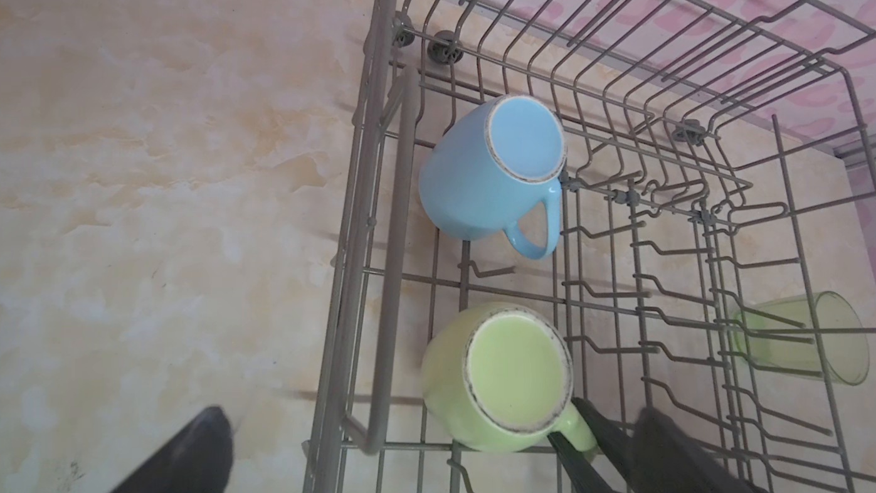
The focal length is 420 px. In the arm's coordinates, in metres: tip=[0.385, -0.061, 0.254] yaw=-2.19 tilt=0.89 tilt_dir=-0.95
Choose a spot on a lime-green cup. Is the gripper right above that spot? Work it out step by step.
Lime-green cup: at (495, 362)
Going straight down, the gripper lands at: (373, 415)
Offset right in the picture ≈ 0.080 m
Offset up in the picture ≈ 0.013 m
Picture right, in the arm's axes = (cos(yaw), sin(yaw)) = (cos(-2.19), sin(-2.19)) = (-0.580, -0.814)
Picture up, in the arm's axes = (-sin(yaw), cos(yaw)) = (0.814, -0.580)
Move = offset right * picture right + offset up * picture up = 0.080 * (-0.580, -0.814) + 0.013 * (0.814, -0.580) = (-0.036, -0.073) m
New position = tip + move = (0.385, -0.061) + (-0.036, -0.073) = (0.349, -0.134) m
Length of the move = sqrt((-0.036)^2 + (-0.073)^2) = 0.081 m
Lined up (within 0.02 m)? 0.081 >= 0.02, so no
